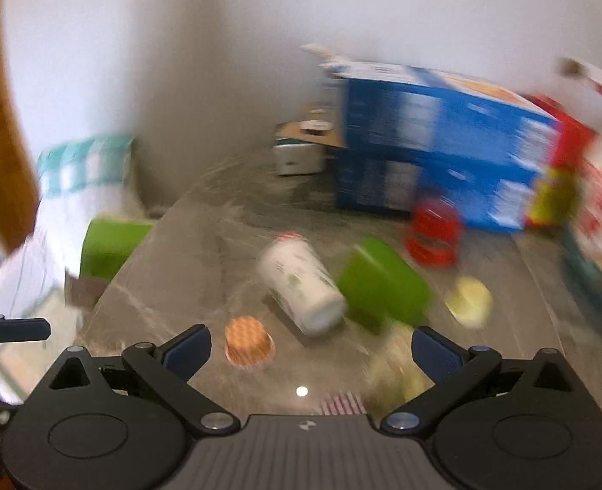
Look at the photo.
Along the viewing direction, how far away is the point at <359, 168>? Answer: 45 cm
Along the viewing direction, how far away is the point at <358, 111>? Answer: 39 cm
Along the viewing direction, how far away is the point at <466, 366>? Answer: 7 cm
Along the viewing direction, how far away is the point at <174, 60>? Answer: 62 cm
Along the viewing direction, how far away is the point at <64, 380>? Answer: 6 cm
